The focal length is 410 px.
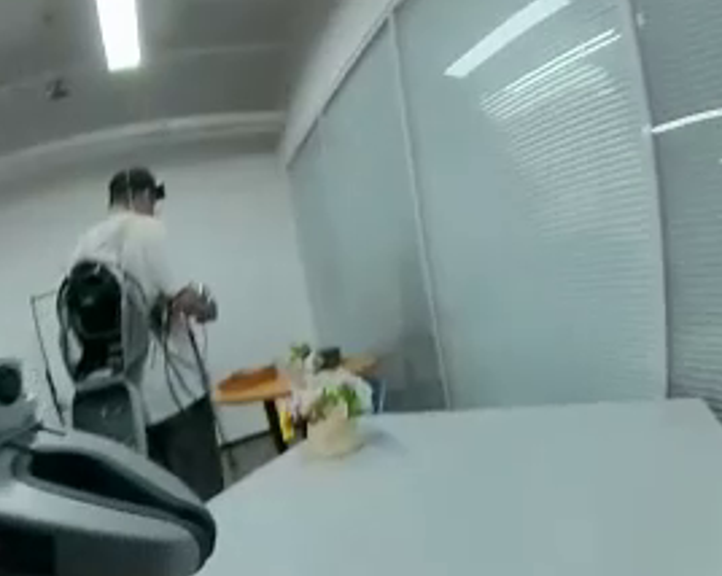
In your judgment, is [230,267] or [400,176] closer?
[400,176]

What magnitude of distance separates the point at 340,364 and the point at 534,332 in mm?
1572

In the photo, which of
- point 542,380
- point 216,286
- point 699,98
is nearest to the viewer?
point 699,98

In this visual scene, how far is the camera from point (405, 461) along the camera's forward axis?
77.5 centimetres

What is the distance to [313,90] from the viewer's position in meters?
3.247

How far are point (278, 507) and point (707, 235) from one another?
1083 mm

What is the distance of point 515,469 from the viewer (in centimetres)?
62.0

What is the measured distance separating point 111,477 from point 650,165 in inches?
44.68

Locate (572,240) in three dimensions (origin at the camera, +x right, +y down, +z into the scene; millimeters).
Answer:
(607, -168, 1131)

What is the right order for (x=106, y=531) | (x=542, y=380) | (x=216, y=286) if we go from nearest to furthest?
(x=106, y=531), (x=542, y=380), (x=216, y=286)

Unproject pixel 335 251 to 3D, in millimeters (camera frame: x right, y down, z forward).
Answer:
(-193, -275, 3256)

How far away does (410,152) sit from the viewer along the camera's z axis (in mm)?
1994

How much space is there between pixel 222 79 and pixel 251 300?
2323mm

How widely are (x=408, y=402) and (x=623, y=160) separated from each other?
1817mm

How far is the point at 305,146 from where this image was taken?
3.631 metres

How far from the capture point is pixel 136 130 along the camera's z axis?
12.100ft

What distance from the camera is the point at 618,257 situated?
3.209 feet

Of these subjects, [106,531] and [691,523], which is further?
[691,523]

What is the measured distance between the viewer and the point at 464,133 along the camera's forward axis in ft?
5.212

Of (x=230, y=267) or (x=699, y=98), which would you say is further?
(x=230, y=267)

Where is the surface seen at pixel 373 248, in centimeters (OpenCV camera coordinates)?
(7.0, -23.5, 255.4)

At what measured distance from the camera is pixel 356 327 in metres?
3.049

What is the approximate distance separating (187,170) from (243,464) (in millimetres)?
2923
